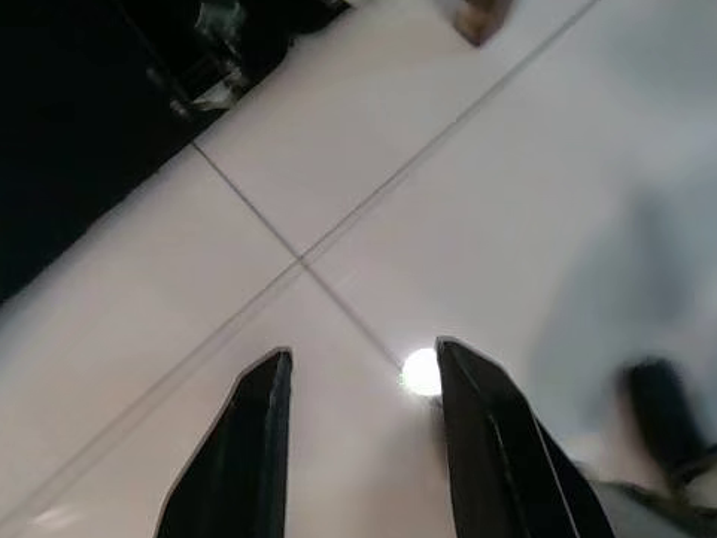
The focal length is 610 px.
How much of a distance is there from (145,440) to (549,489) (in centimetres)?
67.3

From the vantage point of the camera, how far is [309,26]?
739mm

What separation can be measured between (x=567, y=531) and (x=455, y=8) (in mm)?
768

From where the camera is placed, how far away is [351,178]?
2.343 ft

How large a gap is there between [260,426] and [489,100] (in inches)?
27.65

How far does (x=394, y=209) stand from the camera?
707mm

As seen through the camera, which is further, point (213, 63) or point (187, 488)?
point (213, 63)

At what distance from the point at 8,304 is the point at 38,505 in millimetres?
244

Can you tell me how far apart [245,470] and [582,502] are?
42 millimetres

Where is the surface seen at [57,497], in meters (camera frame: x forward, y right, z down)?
(0.666, -0.351, 0.266)

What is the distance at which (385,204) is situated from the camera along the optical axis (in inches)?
27.87

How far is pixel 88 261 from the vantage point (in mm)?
706

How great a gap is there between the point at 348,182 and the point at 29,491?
0.52 m

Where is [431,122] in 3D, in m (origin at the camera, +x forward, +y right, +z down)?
(0.725, 0.085, -0.174)

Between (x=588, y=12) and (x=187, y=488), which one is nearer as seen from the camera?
(x=187, y=488)

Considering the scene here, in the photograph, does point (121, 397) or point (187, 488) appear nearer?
point (187, 488)

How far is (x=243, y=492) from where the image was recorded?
74 mm

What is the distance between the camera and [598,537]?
0.07 m

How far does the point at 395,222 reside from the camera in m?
0.70

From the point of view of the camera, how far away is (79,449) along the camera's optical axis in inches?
26.48

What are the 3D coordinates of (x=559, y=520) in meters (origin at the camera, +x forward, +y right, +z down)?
(0.071, 0.023, 0.029)
